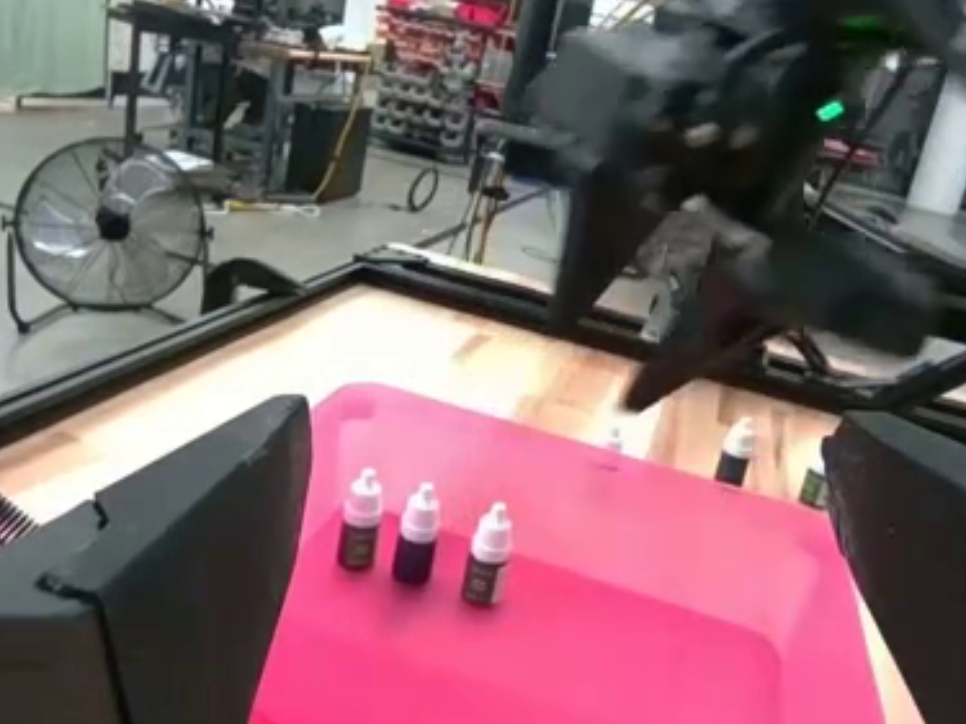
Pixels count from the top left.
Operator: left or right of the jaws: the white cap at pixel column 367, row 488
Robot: left
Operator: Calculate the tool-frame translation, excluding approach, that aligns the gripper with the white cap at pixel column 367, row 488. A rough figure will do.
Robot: 8 cm left; 19 cm down
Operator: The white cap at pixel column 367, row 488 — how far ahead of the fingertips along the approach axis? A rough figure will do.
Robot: 27 cm
